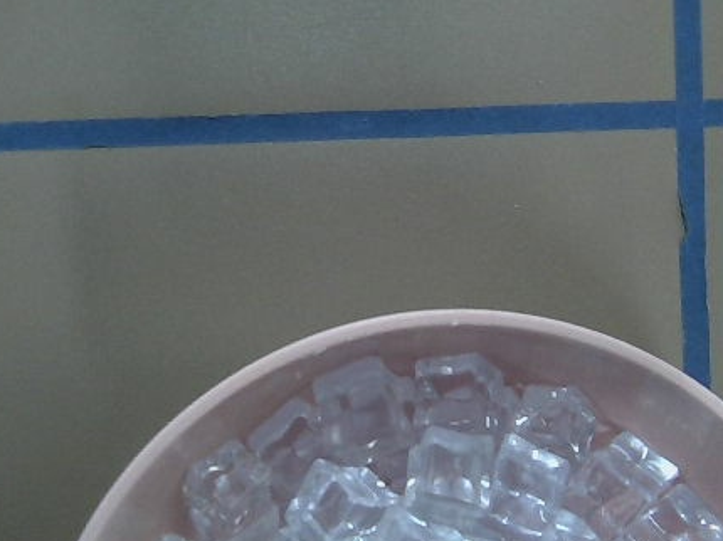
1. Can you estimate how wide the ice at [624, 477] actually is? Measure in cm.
Probably around 2.8cm.
